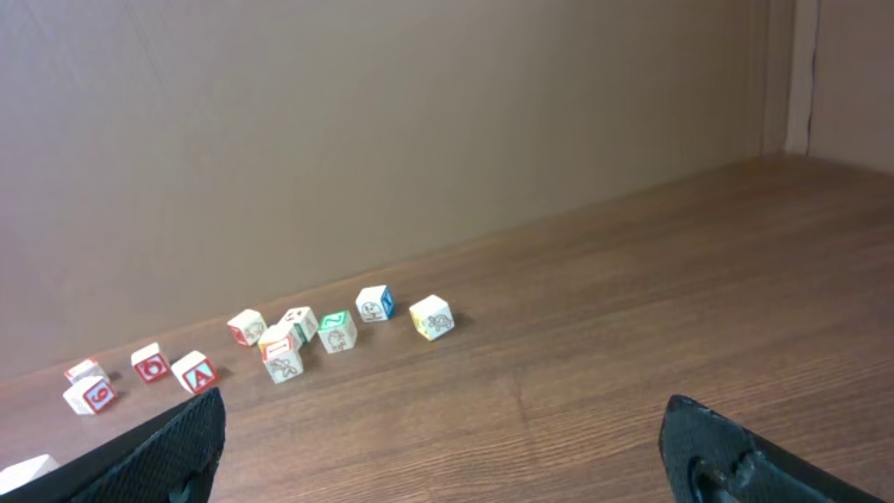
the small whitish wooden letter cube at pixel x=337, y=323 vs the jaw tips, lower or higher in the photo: Higher.
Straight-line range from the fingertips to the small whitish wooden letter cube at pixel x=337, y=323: 40.0 cm.
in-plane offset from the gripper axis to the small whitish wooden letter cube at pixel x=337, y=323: 11.3 cm to the left, 19.7 cm down.
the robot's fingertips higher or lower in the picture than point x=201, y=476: Higher.
